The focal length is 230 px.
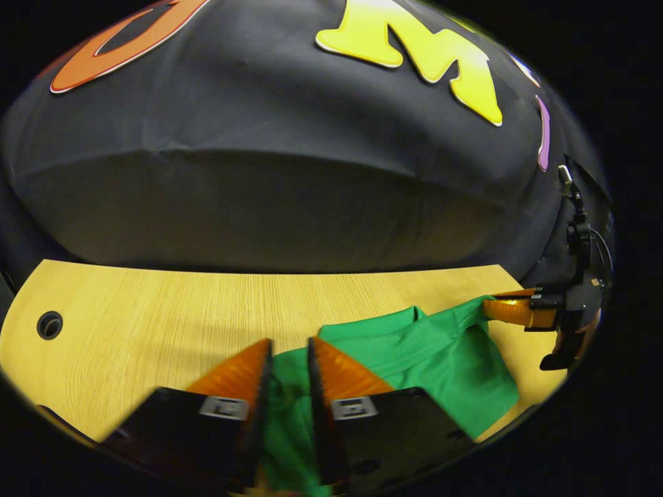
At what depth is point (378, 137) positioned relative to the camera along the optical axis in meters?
0.209

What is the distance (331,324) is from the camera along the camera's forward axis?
0.732ft

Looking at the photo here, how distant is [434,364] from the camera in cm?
19.7

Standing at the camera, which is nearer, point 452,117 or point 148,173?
point 148,173

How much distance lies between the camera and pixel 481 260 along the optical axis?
44.1 centimetres

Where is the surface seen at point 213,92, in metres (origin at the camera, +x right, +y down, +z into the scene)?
(-0.099, -0.166, 0.131)

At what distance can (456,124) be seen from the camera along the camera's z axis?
224 millimetres

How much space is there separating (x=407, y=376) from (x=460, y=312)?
0.431ft

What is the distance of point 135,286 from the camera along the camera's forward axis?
0.609 feet

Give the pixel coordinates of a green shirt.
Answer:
(447,352)

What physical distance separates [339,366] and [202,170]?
216mm

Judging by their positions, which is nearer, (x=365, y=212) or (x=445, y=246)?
(x=365, y=212)

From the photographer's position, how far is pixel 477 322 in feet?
0.831

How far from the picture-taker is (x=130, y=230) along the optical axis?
0.176m

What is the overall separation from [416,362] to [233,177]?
0.288m

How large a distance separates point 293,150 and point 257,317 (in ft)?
0.643

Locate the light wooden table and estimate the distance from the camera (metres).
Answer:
(164, 324), 0.165 metres

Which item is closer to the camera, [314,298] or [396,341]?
[396,341]

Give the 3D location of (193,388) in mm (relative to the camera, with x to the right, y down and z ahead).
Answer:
(-60, 74, 67)
